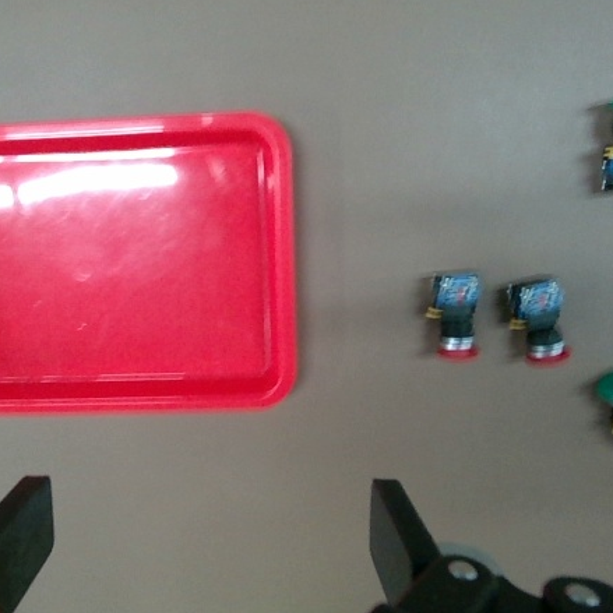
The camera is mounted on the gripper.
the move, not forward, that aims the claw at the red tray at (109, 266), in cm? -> Left 12 cm; up 7 cm
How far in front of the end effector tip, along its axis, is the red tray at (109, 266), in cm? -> Approx. 35 cm
